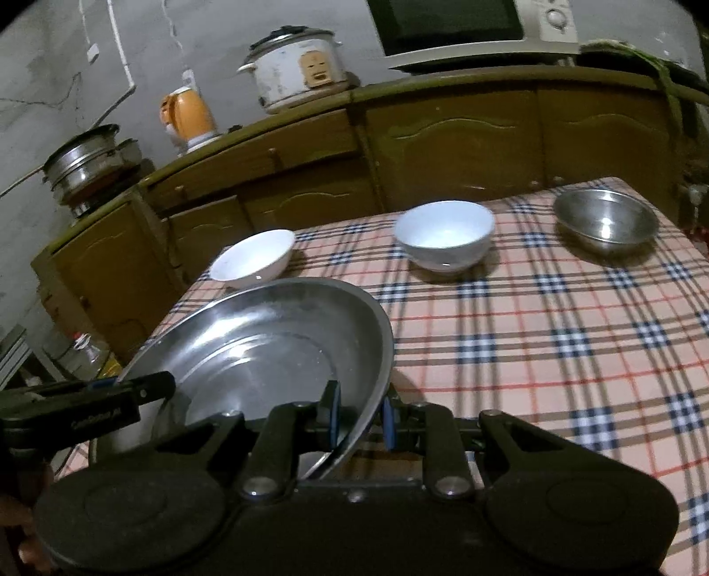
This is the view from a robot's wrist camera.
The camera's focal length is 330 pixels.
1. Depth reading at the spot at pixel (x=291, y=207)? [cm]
77.3 cm
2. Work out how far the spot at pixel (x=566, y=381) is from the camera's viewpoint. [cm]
23.2 cm
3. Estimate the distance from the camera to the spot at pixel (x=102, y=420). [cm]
12.3 cm
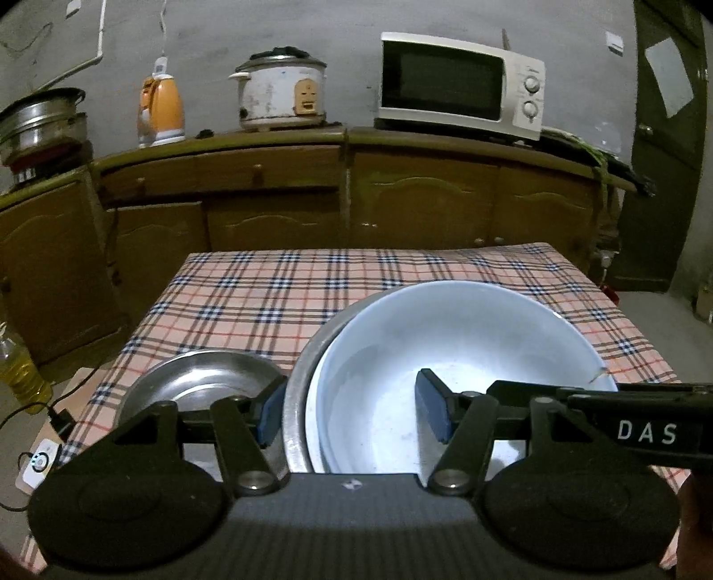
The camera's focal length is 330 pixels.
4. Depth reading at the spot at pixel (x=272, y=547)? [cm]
4.3 cm
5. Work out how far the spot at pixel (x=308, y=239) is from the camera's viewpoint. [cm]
80.8 cm
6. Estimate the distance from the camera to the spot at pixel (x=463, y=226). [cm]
77.8 cm
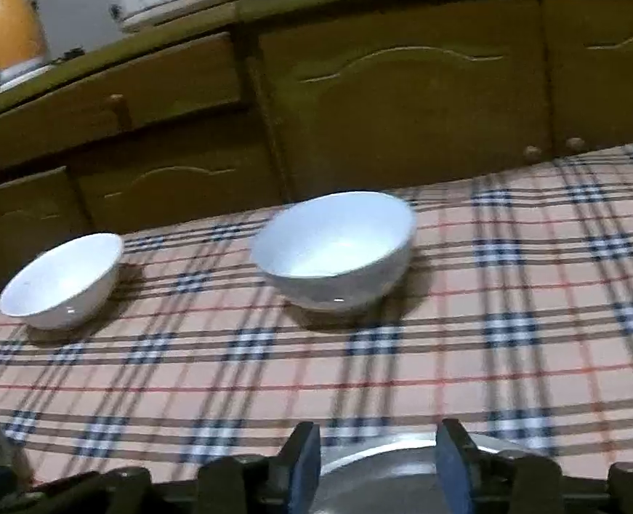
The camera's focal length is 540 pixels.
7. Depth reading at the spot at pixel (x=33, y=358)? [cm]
50.1 cm
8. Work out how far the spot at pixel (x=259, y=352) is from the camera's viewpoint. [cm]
42.0 cm
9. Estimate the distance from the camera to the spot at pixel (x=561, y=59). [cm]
56.7 cm
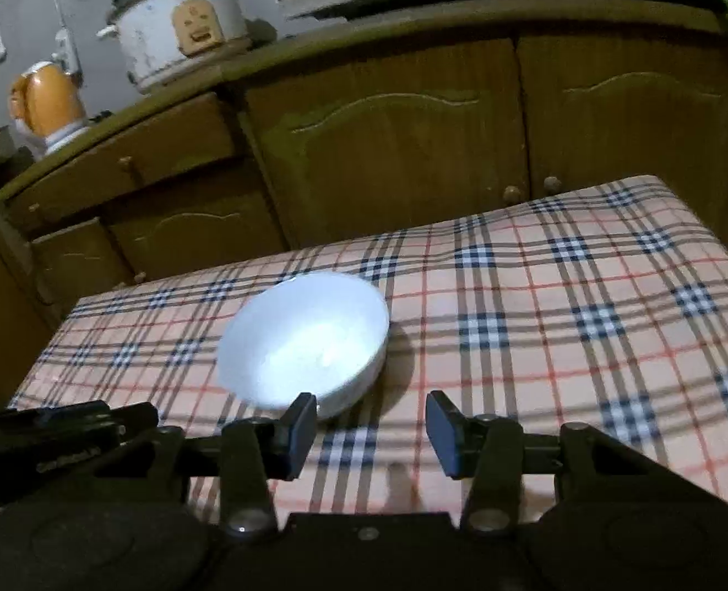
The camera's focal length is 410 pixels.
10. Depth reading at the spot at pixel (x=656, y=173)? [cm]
44.6 cm
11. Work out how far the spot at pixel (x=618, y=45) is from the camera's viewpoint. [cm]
35.7 cm
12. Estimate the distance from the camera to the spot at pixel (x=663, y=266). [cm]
28.2 cm
